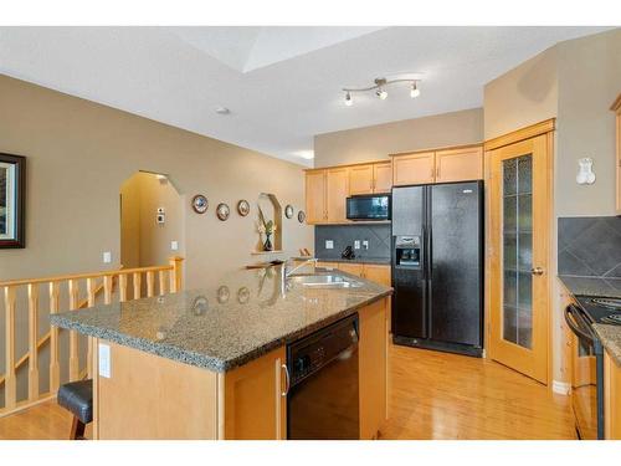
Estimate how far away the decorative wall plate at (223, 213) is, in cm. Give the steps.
Opposite edges: (223, 202), (223, 221)
Actual span ≈ 29.2 cm
Span in pixels = 221 - 202 = 19 px
Focal length ≈ 350 px
Distance = focal length × actual span / span in pixels = 350 × 29.2 / 19 = 537.9 cm
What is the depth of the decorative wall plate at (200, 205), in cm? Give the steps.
Opposite edges: (199, 194), (199, 214)
Actual span ≈ 29.0 cm
Span in pixels = 214 - 194 = 20 px
Distance = focal length × actual span / span in pixels = 350 × 29.0 / 20 = 507.5 cm
